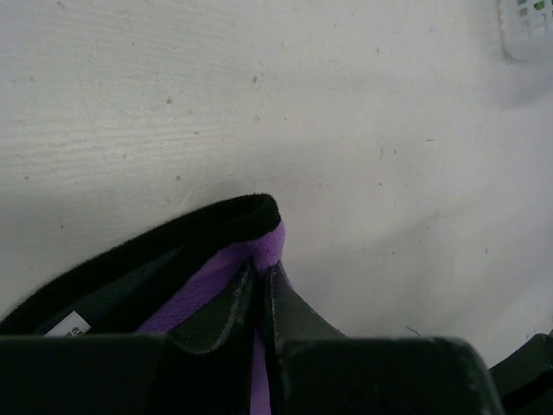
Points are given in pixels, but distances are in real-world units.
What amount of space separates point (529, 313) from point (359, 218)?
341mm

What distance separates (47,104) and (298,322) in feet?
0.348

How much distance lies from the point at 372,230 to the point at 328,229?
0.040m

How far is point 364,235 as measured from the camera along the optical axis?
8.25 inches

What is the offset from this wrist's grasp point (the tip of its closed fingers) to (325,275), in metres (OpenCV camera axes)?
(0.032, 0.012, 0.041)

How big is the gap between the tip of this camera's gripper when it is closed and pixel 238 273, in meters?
0.023

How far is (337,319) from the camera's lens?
19.6 cm

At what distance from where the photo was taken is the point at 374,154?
0.214m

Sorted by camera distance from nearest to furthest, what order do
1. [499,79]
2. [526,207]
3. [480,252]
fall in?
[480,252] < [499,79] < [526,207]

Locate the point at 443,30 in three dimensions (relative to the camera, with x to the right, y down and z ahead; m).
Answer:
(0.129, -0.143, 0.265)

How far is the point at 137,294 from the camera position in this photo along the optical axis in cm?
12.6

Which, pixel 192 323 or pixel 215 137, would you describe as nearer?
pixel 192 323

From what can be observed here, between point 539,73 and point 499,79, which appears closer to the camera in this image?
point 499,79

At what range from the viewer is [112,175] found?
0.122m

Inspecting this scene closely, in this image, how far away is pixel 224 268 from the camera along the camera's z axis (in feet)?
0.464

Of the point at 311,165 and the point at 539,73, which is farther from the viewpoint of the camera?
the point at 539,73

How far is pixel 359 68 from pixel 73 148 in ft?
0.530

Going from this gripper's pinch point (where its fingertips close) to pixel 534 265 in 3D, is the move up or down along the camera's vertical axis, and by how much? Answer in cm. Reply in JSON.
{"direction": "down", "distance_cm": 4.4}

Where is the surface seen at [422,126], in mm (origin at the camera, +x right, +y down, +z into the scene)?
(105, -62, 249)

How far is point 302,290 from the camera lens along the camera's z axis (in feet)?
0.589

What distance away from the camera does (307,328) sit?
0.079m

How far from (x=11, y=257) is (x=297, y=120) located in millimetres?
132

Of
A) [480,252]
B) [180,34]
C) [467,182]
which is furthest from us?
[480,252]

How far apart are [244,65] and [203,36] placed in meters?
0.021

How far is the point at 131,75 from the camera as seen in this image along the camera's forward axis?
0.125 metres

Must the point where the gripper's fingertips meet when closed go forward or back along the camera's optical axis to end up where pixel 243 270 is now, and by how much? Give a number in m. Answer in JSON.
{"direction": "back", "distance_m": 0.018}

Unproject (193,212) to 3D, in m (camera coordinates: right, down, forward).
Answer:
(-0.037, 0.001, 0.141)
